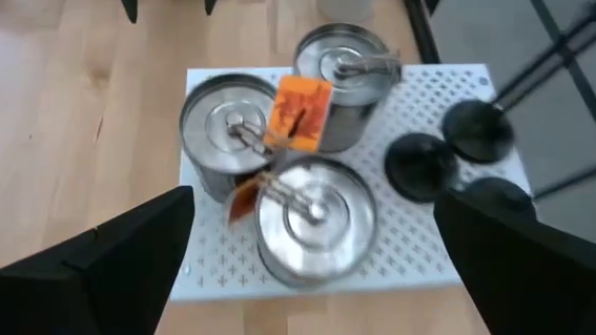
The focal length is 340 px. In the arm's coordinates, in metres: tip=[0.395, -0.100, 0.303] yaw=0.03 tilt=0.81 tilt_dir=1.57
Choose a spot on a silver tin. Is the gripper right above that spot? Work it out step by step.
Silver tin: at (314, 246)
Where the gripper would land: (298, 251)
Offset right in the image ≈ 0.010 m
Offset up in the image ≈ 0.003 m
Image right, in the arm's axes = (cos(yaw), sin(yaw)) = (cos(0.03), sin(0.03)) = (1.000, 0.030)
Image up, in the arm's axes = (-sin(yaw), cos(yaw)) = (-0.030, 1.000)
Move = offset right * image right + offset up * image up = 0.010 * (1.000, 0.030) + 0.003 * (-0.030, 1.000) = (0.010, 0.003) m
New position = tip + move = (0.395, -0.100) + (0.010, 0.003) = (0.405, -0.097) m
Length of the move = sqrt(0.010^2 + 0.003^2) = 0.010 m
Lined up (within 0.02 m)? 0.010 < 0.02, so yes
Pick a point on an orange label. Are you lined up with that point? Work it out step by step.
Orange label: at (299, 116)
Where the gripper would land: (298, 251)
Offset right in the image ≈ 0.000 m
Offset up in the image ≈ 0.081 m
Image right, in the arm's axes = (cos(yaw), sin(yaw)) = (cos(0.03), sin(0.03)) = (1.000, 0.030)
Image up, in the arm's axes = (-sin(yaw), cos(yaw)) = (-0.030, 1.000)
Move = offset right * image right + offset up * image up = 0.000 * (1.000, 0.030) + 0.081 * (-0.030, 1.000) = (-0.002, 0.081) m
New position = tip + move = (0.395, -0.100) + (-0.002, 0.081) = (0.393, -0.019) m
Length of the move = sqrt((-0.002)^2 + 0.081^2) = 0.081 m
Lined up (within 0.02 m)? 0.081 >= 0.02, so no
